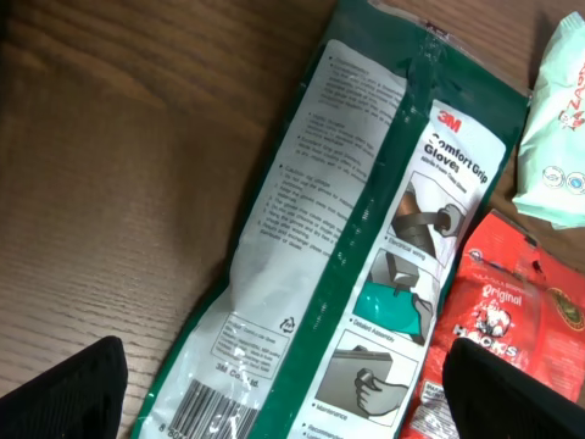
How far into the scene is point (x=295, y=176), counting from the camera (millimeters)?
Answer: 200 millimeters.
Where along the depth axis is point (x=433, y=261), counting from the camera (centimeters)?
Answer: 21.9 centimeters.
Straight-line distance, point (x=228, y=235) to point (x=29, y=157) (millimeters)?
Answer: 110 millimeters.
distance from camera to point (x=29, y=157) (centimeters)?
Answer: 19.8 centimeters.
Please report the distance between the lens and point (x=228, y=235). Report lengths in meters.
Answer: 0.221 meters.
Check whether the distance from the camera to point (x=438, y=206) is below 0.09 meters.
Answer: Nope.
